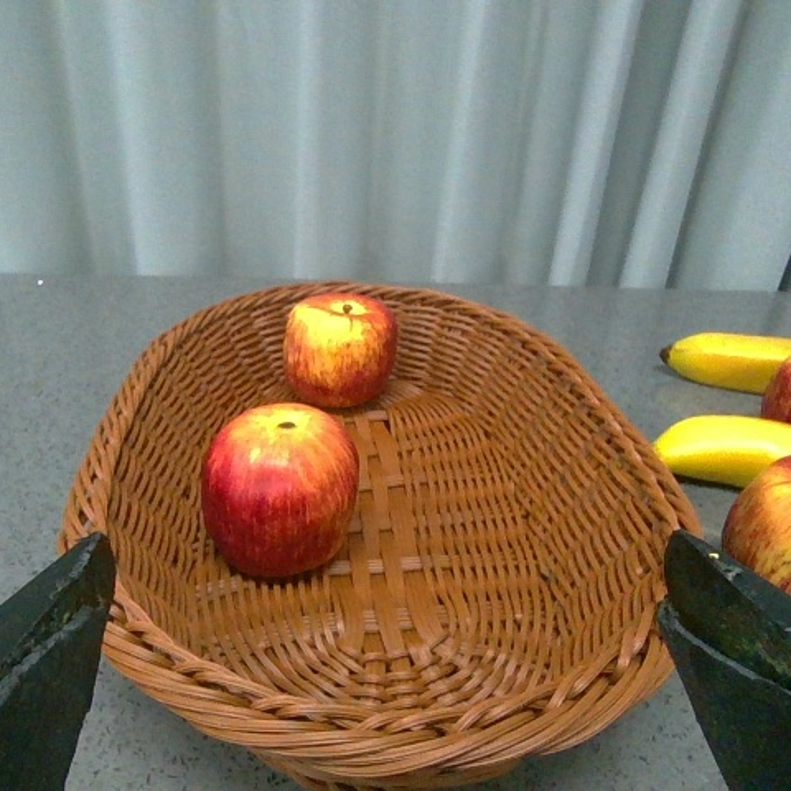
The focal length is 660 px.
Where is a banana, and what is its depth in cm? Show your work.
Location: (732, 361)
Endpoints: (749, 391), (754, 335)
Size in pixels = sqrt((754 - 749)^2 + (391 - 335)^2) = 56 px
True size ≈ 4.0 cm
Distance = focal length * true size / size in pixels = 660 * 4.0 / 56 = 47.1 cm
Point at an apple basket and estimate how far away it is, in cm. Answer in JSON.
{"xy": [475, 635], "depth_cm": 26.1}
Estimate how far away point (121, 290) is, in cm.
63.5
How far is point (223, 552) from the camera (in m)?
0.278
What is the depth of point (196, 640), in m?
0.249
